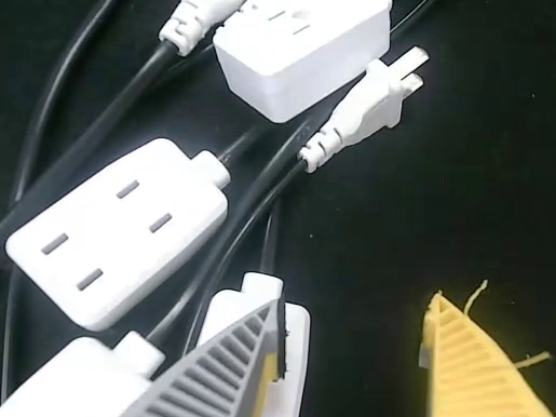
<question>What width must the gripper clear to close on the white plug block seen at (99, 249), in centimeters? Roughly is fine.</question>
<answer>Around 3 centimeters, I'd say.</answer>
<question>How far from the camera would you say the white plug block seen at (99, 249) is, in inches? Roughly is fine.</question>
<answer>Somewhere near 5 inches.</answer>
